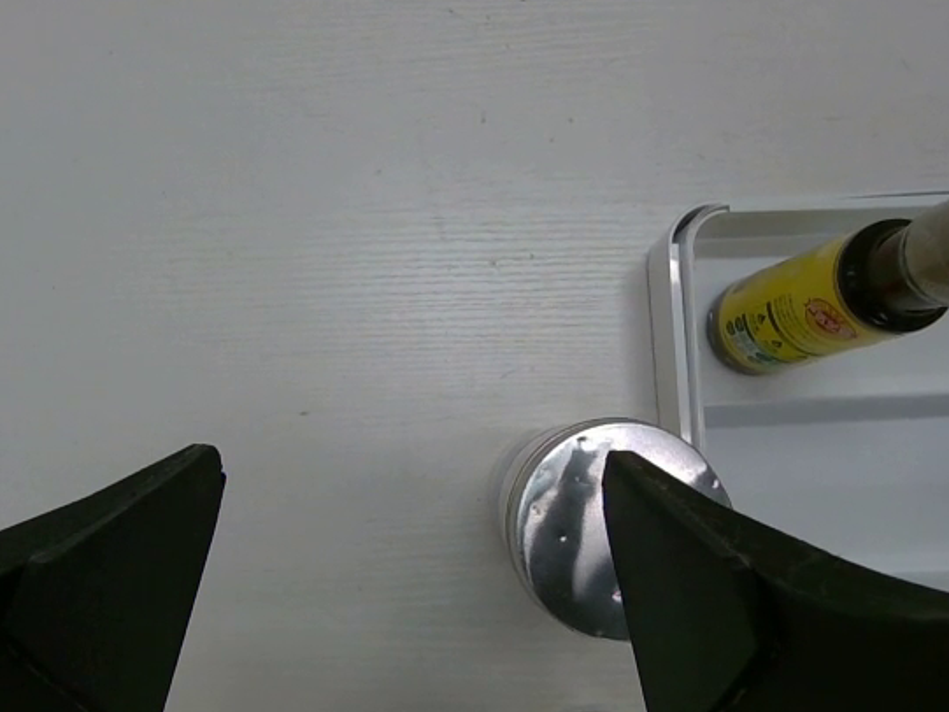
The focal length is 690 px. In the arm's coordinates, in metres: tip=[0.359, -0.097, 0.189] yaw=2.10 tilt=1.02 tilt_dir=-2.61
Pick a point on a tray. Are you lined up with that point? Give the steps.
Tray: pixel (869, 451)
Going straight down, the gripper lands at: (425, 474)
Offset right in the picture ≈ 0.204 m
Offset up in the picture ≈ 0.010 m
Picture right, in the arm's axes = (cos(yaw), sin(yaw)) = (cos(2.10), sin(2.10)) = (-0.505, 0.863)
Picture up, in the arm's axes = (-sin(yaw), cos(yaw)) = (-0.863, -0.505)
Move = offset right × picture right + offset up × picture up = 0.204 × (-0.505, 0.863) + 0.010 × (-0.863, -0.505) = (-0.112, 0.171) m
New position = tip + move = (0.359, -0.097) + (-0.112, 0.171) = (0.247, 0.074) m
Distance to move = √((-0.112)² + 0.171²) = 0.204 m
Lined up (within 0.02 m)? 0.204 ≥ 0.02, so no
